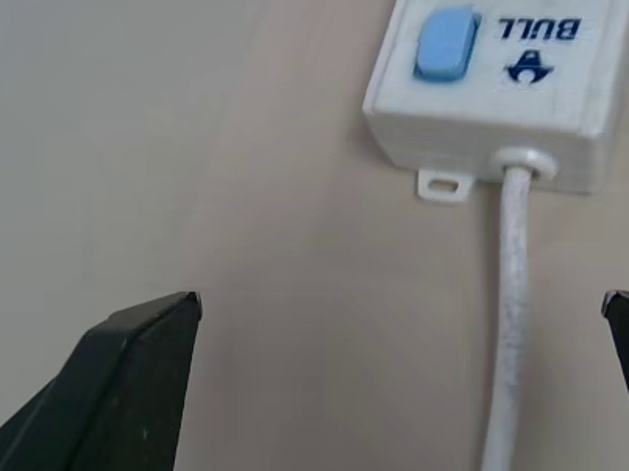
Point <420, 134> lies at roughly 0.157 m from the camera.
The depth of point <454, 303> exceeds that of point <135, 387> by 0.092 m.
With point <525, 141> set to zero depth, point <358, 38> sits at 0.066 m.
Point <492, 203> lies at roughly 0.169 m from the camera.
By my estimate, point <500, 254> is 0.164 m from the camera.
The segment joining point <525, 141> and point <358, 38> has a length of 0.087 m.
